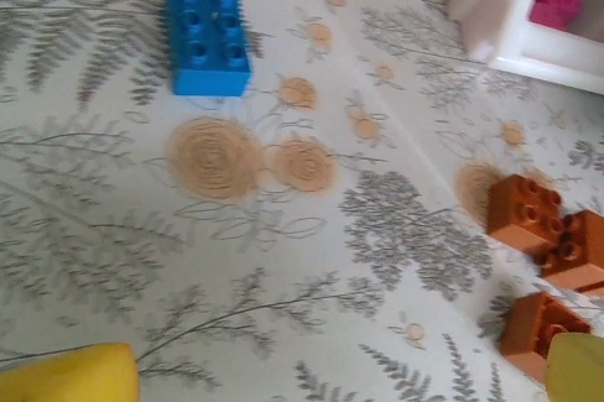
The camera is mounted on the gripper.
[request] As the camera sees it, on which side, right or left, is the orange lego located at <539, 316> free to be touched without a sideways swipe also catching the blue lego located at <211, 64>?
[reply] right
[request] Is the x-value of the orange lego located at <539, 316> larger than that of the blue lego located at <211, 64> in the image?
[reply] yes
